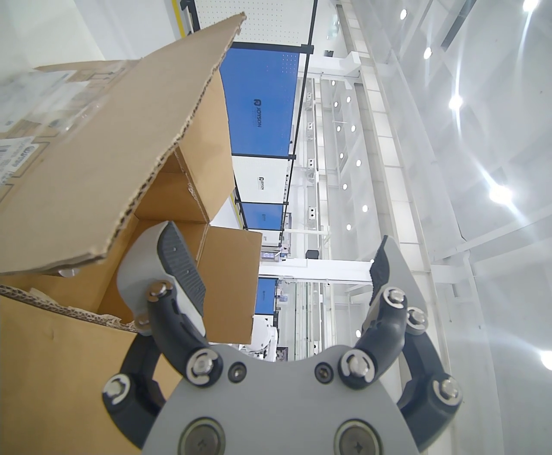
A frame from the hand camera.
i need the depth for the spot at pixel (443,323)
Answer in meters. Roughly is fine. about 4.2 m
Tell me the distance from the viewpoint to the spot at pixel (447,92). Answer in meters. Roughly is fine. about 4.0 m
Is the spot at pixel (384,144) nearer to the point the photo was taken from than the spot at pixel (238,260)? no
Need depth of the spot at pixel (401,46) from the camera. Answer in meters. Roughly is fine. about 5.0 m
